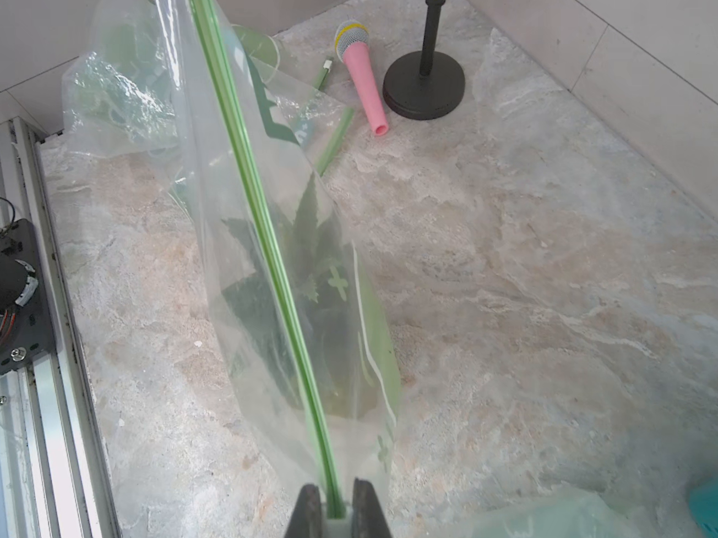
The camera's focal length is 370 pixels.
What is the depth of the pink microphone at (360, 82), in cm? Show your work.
Real span ~ 15.9 cm
Edges: (347, 22), (371, 129)
Span in the image = sqrt((371 - 347)**2 + (129 - 22)**2) = 110 px
Depth = focal length * real span / span in the image = 370 * 15.9 / 110 = 53.5 cm
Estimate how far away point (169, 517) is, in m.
0.366
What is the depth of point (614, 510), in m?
0.329
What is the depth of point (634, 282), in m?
0.408
